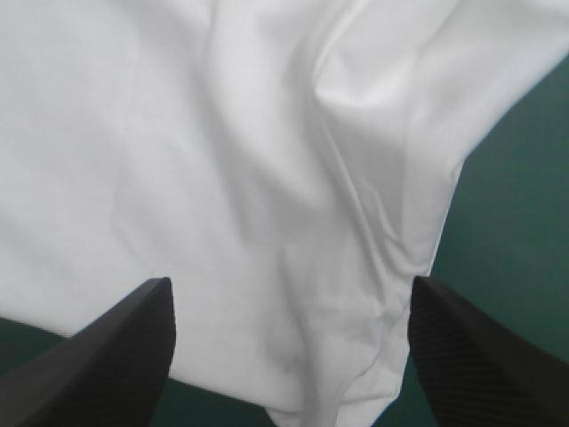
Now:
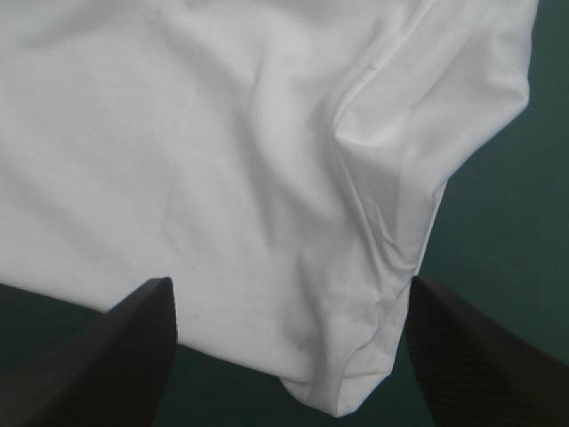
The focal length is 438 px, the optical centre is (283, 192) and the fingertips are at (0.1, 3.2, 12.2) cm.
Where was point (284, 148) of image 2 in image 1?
[254, 115]
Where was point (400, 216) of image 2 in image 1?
[407, 203]
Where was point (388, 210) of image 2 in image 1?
[391, 195]
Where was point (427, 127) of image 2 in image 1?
[442, 76]
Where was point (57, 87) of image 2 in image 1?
out of view
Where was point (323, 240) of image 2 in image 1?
[308, 235]
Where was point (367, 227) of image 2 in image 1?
[363, 218]
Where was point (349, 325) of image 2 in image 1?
[345, 347]
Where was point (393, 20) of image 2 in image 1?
out of view
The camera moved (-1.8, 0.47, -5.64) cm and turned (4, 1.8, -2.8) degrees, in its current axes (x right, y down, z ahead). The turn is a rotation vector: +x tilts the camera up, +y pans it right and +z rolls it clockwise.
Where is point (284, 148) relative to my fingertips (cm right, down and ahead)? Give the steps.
Match in image 1: (254, 115)
Lens distortion: small
Without the rotation = (254, 115) rotated by (-4, -1.8, 2.8) degrees = (244, 144)
Disparity in x = 244 - 284 = -40 px
Pixels from centre = 244 - 283 = -39 px
Depth = (focal length × move right - pixels from centre × move ahead) / disparity = (438 × (-1.8) - (-39) × (-5.64)) / (-40) = (-788.4 - 219.96) / (-40) = -1008.36 / (-40) = 25.2 cm
Right of the camera = (x - centre x) × depth / focal length = (284 - 283) × 25.2 / 438 = 0.1 cm
Down from the camera = (y - centre y) × depth / focal length = (148 - 192) × 25.2 / 438 = -2.5 cm
Offset = (right, down, depth) - fingertips = (0.1, -2.5, 25.2) - (0.1, 3.2, 12.2) = (0.0, -5.7, 13.0) cm
Between the fingers? no
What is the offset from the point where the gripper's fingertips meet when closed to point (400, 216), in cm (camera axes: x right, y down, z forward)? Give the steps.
Match in image 1: (407, 203)
Lens distortion: small
Without the rotation = (407, 203) rotated by (-4, -1.8, 2.8) degrees = (391, 239)
Disparity in y = 239 - 216 = 23 px
Pixels from centre = 239 - 192 = 47 px
Depth = (focal length × move down - pixels from centre × move ahead) / disparity = (438 × 0.47 - 47 × (-5.64)) / 23 = (205.86 - (-265.08)) / 23 = 470.94 / 23 = 20.5 cm
Right of the camera = (x - centre x) × depth / focal length = (400 - 283) × 20.5 / 438 = 5.5 cm
Down from the camera = (y - centre y) × depth / focal length = (216 - 192) × 20.5 / 438 = 1.1 cm
Offset = (right, down, depth) - fingertips = (5.5, 1.1, 20.5) - (0.1, 3.2, 12.2) = (5.4, -2.1, 8.3) cm
Between the fingers? no
